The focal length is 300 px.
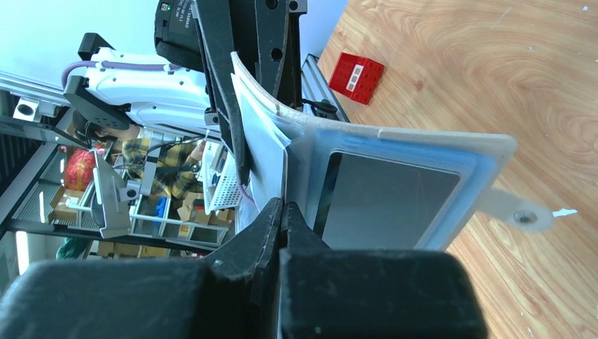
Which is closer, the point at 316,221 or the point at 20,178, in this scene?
the point at 316,221

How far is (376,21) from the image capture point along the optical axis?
0.50 meters

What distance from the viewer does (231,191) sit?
3.157 ft

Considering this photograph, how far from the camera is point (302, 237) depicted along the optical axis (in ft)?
0.30

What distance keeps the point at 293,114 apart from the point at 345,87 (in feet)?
1.24

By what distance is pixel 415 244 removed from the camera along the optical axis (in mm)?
156

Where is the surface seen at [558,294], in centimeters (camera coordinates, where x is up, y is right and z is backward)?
(-8.7, 18.2, -20.8)

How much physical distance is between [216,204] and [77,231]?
4101 mm

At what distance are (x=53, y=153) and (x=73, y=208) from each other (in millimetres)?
902

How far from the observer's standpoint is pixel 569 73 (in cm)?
23.2

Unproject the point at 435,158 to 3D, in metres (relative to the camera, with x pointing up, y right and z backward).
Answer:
(0.004, 0.057, -0.124)

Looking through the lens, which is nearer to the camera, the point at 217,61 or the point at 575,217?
the point at 217,61

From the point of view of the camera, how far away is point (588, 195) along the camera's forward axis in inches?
8.07

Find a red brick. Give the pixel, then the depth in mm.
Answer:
(358, 76), 469 mm

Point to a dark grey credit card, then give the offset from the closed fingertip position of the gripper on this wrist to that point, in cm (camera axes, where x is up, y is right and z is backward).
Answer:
(391, 201), offset (0.2, 5.0, 0.8)

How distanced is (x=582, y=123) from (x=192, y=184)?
1542 millimetres

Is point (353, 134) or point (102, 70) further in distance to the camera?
point (102, 70)

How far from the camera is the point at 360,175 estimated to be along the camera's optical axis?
0.14 m

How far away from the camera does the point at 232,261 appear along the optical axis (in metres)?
0.07
